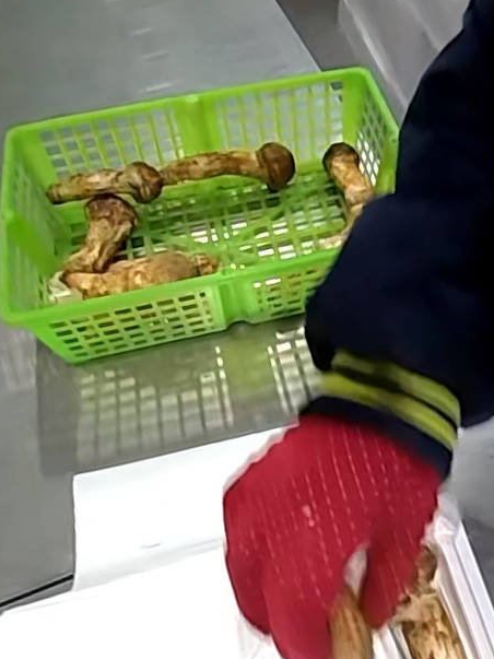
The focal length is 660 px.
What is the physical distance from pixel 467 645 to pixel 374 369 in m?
0.173

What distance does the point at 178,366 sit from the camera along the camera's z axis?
1.928 ft

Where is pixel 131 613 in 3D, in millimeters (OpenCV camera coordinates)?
(-62, 156, 378)

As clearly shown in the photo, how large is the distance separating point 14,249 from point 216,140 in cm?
23.0

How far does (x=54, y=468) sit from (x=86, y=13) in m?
0.600

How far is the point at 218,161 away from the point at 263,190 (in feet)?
0.207

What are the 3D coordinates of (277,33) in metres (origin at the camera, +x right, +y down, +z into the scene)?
(0.041, -0.394, 0.863)

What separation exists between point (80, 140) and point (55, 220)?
0.086 m

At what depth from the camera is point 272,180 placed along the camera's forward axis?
657 mm

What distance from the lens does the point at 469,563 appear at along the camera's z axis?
1.207 ft

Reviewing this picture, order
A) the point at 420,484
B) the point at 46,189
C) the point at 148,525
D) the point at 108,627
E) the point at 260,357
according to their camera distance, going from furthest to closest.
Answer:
1. the point at 46,189
2. the point at 260,357
3. the point at 148,525
4. the point at 108,627
5. the point at 420,484

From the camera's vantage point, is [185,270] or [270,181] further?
[270,181]

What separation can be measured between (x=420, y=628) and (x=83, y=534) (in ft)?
0.898

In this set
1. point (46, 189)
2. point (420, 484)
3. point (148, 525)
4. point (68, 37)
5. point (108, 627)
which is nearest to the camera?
point (420, 484)

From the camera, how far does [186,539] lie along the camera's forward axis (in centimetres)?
51.2

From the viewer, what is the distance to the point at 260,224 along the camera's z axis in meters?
0.651

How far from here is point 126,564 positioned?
50.6 cm

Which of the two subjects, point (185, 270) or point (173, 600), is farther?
point (185, 270)

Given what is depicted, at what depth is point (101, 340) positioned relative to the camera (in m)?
0.569

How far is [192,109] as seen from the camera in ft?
2.020

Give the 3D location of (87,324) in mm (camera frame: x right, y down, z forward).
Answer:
(-125, -5, 538)

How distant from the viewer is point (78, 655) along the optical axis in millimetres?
371

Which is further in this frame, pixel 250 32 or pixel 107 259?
pixel 250 32
